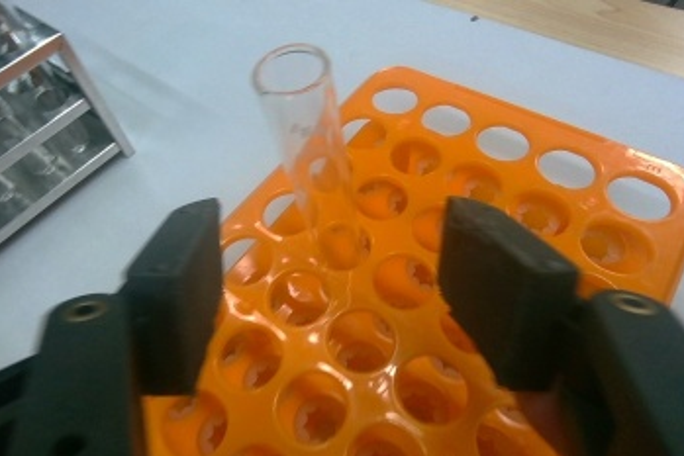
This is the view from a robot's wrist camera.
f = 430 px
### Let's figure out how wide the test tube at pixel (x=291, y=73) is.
Looks like 14 millimetres.

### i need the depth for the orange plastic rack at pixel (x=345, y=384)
The camera is 114 millimetres from the orange plastic rack at pixel (x=345, y=384).

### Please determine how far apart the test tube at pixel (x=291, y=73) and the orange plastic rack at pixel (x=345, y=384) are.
The distance is about 79 millimetres.

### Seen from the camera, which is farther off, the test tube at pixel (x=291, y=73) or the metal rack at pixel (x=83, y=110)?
The metal rack lies farther out.

